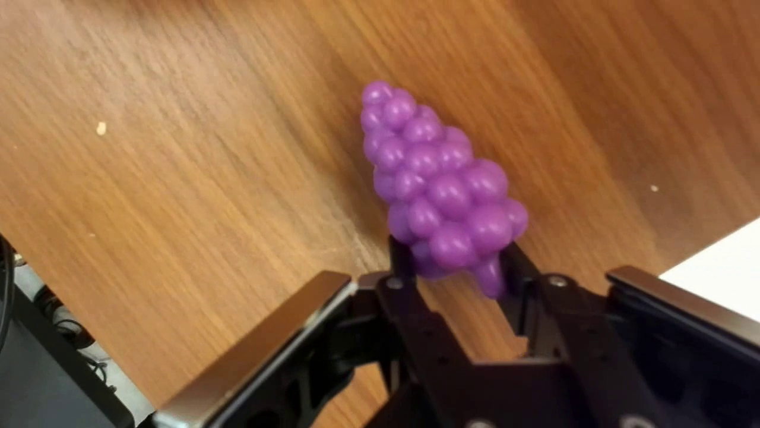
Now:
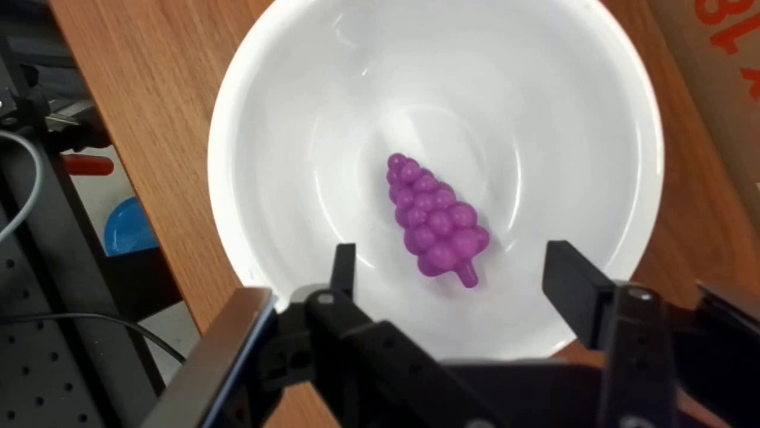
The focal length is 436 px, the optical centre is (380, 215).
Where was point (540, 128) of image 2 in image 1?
out of view
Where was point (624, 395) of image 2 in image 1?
on the gripper
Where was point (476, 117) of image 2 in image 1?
out of view
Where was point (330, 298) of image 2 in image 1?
on the gripper
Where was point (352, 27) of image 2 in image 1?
out of view
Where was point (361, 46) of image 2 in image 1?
out of view
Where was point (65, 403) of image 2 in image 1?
out of view
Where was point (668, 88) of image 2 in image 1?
out of view
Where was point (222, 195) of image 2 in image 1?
out of view
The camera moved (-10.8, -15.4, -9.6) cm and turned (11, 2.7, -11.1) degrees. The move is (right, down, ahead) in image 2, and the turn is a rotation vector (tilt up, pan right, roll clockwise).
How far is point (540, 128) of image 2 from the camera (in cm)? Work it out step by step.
Match in image 1: out of view, so can't triangulate
Depth ≈ 24.1 cm
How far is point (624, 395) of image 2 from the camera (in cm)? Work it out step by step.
Match in image 1: it moves with the camera, so can't triangulate
Depth ≈ 7.5 cm
